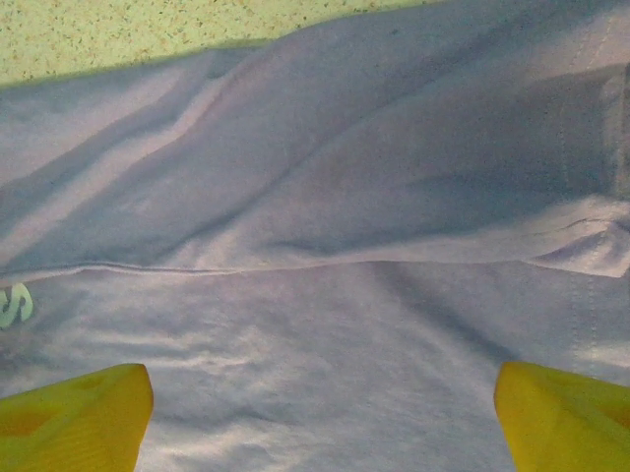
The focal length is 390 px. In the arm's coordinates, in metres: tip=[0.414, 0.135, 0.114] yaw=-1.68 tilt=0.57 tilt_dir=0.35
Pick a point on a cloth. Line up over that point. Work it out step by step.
Cloth: pixel (325, 223)
Spot straight below the gripper: (377, 319)
Gap right in the image ≈ -0.025 m
Gap up in the image ≈ 0.048 m
Image right, in the arm's axes = (cos(yaw), sin(yaw)) = (cos(-1.68), sin(-1.68)) = (-0.109, -0.994)
Image up, in the arm's axes = (-sin(yaw), cos(yaw)) = (0.994, -0.109)
Move = gap right * image right + gap up * image up = -0.025 * (-0.109, -0.994) + 0.048 * (0.994, -0.109) = (0.050, 0.020) m
Goal = tip + move = (0.414, 0.135) + (0.050, 0.020) = (0.464, 0.155) m
Distance to move = sqrt(0.050^2 + 0.020^2) = 0.054 m
Lined up before moving (within 0.02 m)? 0.054 >= 0.02, so no
